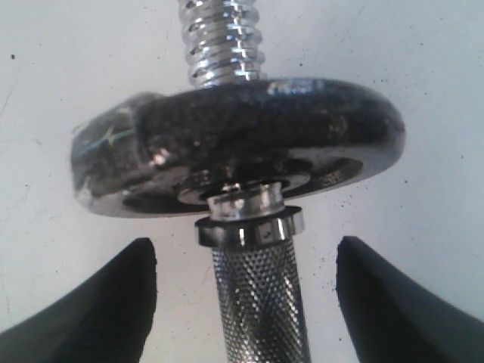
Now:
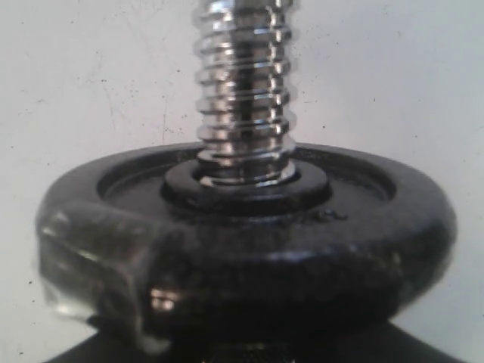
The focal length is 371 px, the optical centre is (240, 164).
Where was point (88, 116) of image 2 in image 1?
hidden
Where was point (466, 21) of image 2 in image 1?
out of view
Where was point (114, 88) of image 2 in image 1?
hidden
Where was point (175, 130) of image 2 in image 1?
hidden
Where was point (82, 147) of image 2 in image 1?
hidden
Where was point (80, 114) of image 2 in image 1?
hidden
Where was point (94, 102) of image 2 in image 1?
hidden
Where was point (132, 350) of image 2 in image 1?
on the gripper
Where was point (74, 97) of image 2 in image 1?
hidden
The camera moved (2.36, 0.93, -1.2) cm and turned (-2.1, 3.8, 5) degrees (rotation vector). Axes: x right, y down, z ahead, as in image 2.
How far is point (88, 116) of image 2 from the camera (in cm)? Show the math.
In image 1: hidden, so can't triangulate
Depth ≈ 15.3 cm
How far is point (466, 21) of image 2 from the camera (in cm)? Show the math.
In image 1: out of view, so can't triangulate
Depth ≈ 19.0 cm
